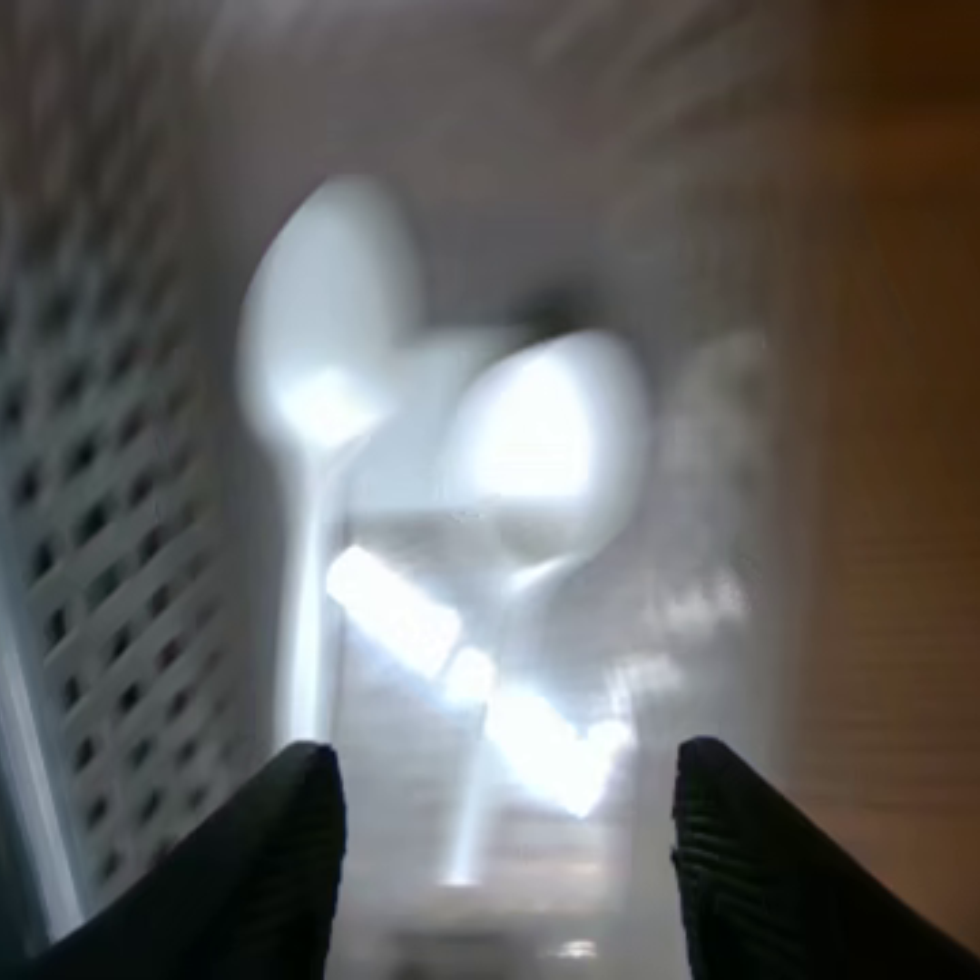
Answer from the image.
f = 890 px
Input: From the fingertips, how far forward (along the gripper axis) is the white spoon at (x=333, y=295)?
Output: 14.4 centimeters
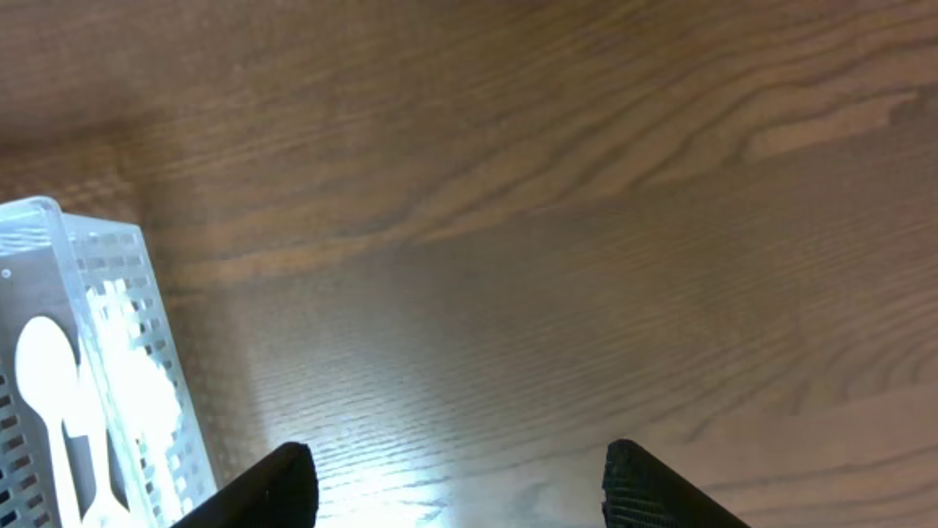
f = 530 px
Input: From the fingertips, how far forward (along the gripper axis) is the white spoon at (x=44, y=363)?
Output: 21.4 centimeters
